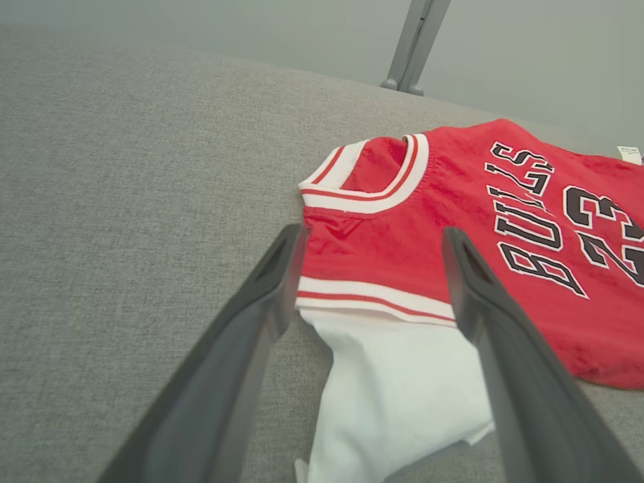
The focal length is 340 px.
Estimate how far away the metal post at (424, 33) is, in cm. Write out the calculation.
True span: about 7.6 cm
Endpoints: (403, 26), (436, 37)
Apparent span = sqrt((436 - 403)^2 + (37 - 26)^2) = 35 px
Distance = focal length * true span / apparent span = 340 * 7.6 / 35 = 73.8 cm
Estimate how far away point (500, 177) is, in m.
0.294
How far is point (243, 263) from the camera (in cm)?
19.2
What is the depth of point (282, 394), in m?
0.156
